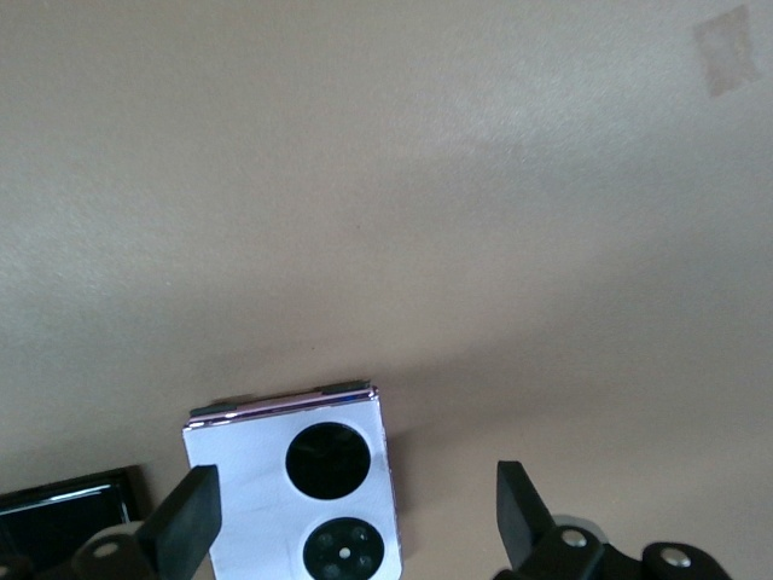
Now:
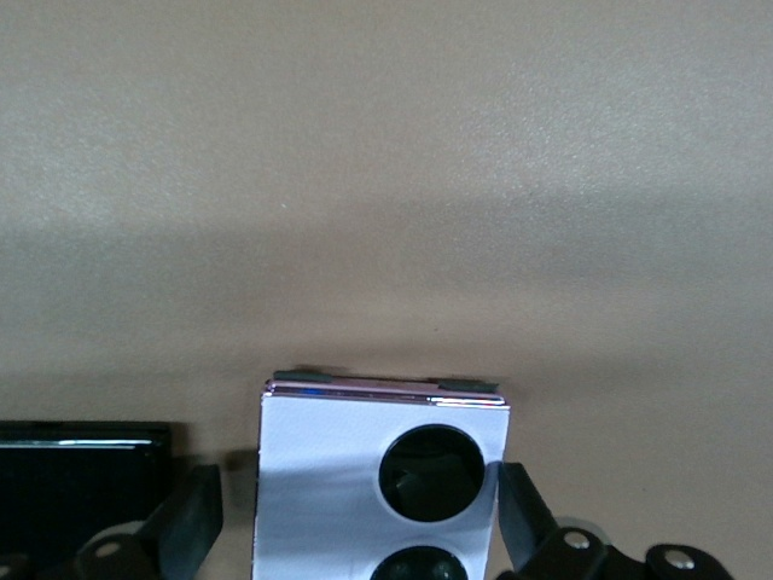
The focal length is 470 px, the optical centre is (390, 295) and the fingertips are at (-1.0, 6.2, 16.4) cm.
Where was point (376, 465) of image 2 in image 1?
[283, 464]
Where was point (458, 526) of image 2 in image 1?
[361, 497]
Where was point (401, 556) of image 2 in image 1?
[323, 529]
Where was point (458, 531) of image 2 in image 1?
[362, 501]
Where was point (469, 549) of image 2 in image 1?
[376, 513]
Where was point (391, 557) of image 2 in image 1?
[315, 531]
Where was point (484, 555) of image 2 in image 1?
[391, 516]
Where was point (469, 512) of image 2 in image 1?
[366, 485]
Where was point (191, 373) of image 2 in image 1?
[132, 426]
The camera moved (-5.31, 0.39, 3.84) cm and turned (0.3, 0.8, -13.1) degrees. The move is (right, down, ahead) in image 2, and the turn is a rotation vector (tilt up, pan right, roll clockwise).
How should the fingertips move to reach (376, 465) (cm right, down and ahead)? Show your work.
Same point in image 1: (283, 464)
Lens distortion: small
Without the rotation = (283, 464) rotated by (-0.3, -0.8, 13.1) degrees = (240, 438)
Shift in x = 240 - 376 = -136 px
Pixels from centre = 240 - 390 = -150 px
Depth = (focal length * move right - pixels from centre * move ahead) / shift = (470 * (-5.31) - (-150) * 3.84) / (-136) = (-2495.7 - (-576)) / (-136) = -1919.7 / (-136) = 14.1 cm
Right of the camera = (x - centre x) * depth / focal length = (376 - 390) * 14.1 / 470 = -0.4 cm
Down from the camera = (y - centre y) * depth / focal length = (465 - 295) * 14.1 / 470 = 5.1 cm
Offset = (right, down, depth) - fingertips = (-0.4, 5.1, 14.1) - (-1.0, 6.2, 16.4) = (0.6, -1.1, -2.3) cm
Between the fingers? maybe
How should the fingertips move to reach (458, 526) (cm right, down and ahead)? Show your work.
Same point in image 1: (361, 497)
Lens distortion: small
Without the rotation = (361, 497) rotated by (-0.3, -0.8, 13.1) degrees = (309, 488)
Shift in x = 309 - 458 = -149 px
Pixels from centre = 309 - 390 = -81 px
Depth = (focal length * move right - pixels from centre * move ahead) / shift = (470 * (-5.31) - (-81) * 3.84) / (-149) = (-2495.7 - (-311.04)) / (-149) = -2184.66 / (-149) = 14.7 cm
Right of the camera = (x - centre x) * depth / focal length = (458 - 390) * 14.7 / 470 = 2.1 cm
Down from the camera = (y - centre y) * depth / focal length = (526 - 295) * 14.7 / 470 = 7.2 cm
Offset = (right, down, depth) - fingertips = (2.1, 7.2, 14.7) - (-1.0, 6.2, 16.4) = (3.1, 1.0, -1.7) cm
Between the fingers? maybe
